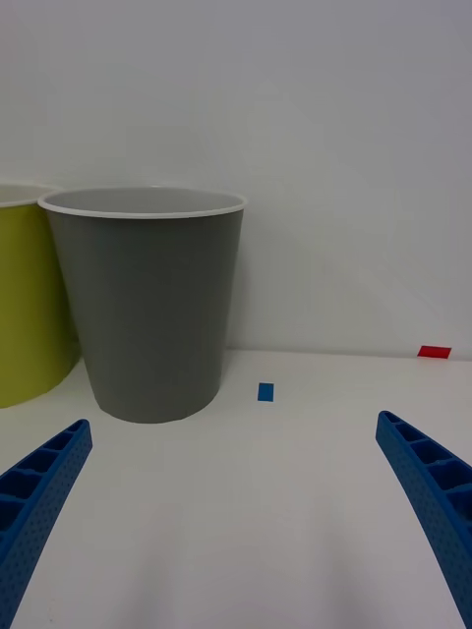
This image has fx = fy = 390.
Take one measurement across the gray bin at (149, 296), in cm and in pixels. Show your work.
Physical size: about 28.0 cm
Edges: (141, 188), (147, 422)
Apparent size = sqrt((147 - 141)^2 + (422 - 188)^2) = 234 px
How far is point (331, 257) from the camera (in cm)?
50.8
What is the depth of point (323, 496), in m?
0.34
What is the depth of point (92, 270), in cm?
33.4
